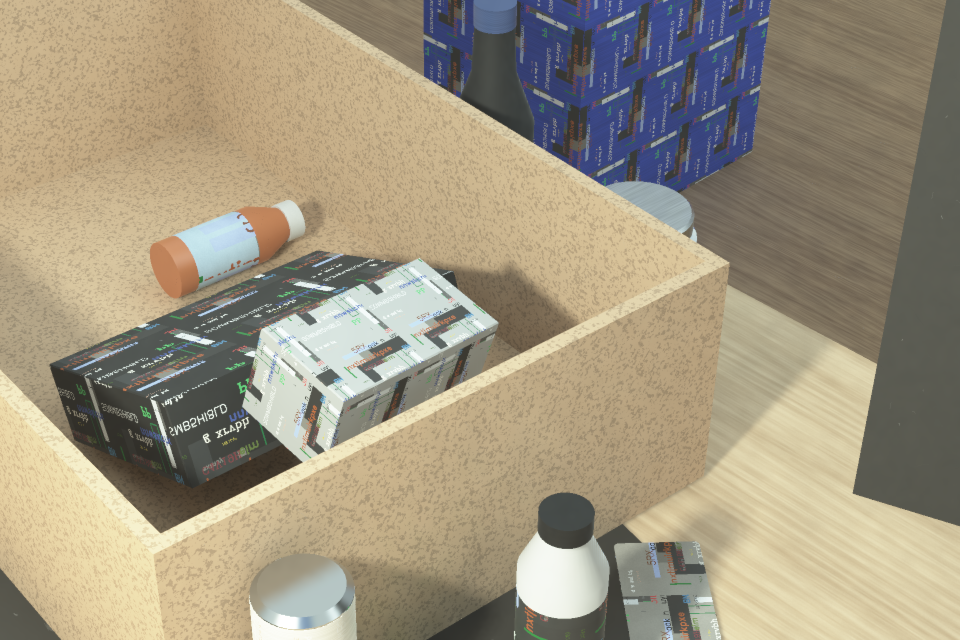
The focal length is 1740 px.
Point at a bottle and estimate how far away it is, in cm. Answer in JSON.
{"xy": [562, 575], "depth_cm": 91.9}
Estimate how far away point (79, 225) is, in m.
1.371
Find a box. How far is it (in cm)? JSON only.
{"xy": [365, 358], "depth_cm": 97.7}
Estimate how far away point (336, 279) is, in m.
1.169
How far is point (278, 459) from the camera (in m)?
1.148
